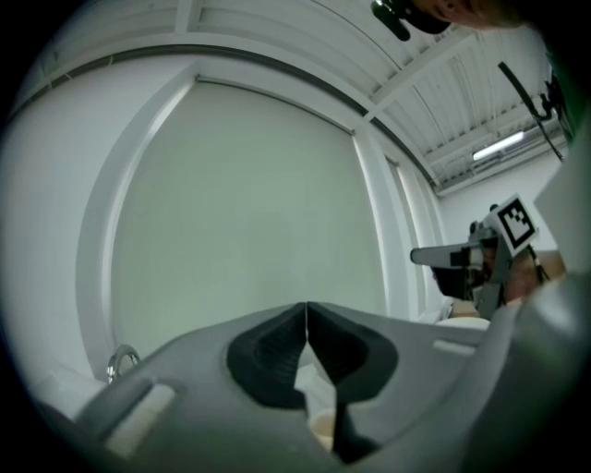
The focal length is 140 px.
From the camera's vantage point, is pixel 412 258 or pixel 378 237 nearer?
pixel 412 258

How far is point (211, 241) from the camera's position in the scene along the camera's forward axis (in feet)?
1.662

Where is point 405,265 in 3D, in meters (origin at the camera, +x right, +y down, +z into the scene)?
(0.805, 0.232, 0.883)

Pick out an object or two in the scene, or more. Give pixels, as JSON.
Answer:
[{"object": "beige disc", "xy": [323, 431]}]

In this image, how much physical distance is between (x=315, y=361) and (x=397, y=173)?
2.524m

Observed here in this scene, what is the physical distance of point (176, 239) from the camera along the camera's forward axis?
17.42 inches

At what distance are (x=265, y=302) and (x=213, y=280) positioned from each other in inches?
8.90

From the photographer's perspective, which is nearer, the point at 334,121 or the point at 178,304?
the point at 178,304

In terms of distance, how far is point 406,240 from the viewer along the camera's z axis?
3.228ft

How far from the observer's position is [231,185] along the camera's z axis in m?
0.600

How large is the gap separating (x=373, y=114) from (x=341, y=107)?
0.464 m

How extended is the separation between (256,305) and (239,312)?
7.2 cm

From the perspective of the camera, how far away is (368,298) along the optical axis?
0.819 metres

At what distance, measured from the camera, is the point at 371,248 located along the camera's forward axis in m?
0.961

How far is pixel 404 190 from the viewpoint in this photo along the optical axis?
176.7cm

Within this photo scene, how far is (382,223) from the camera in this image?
1056mm

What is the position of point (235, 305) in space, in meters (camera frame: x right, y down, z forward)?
(-0.245, 0.277, 0.485)
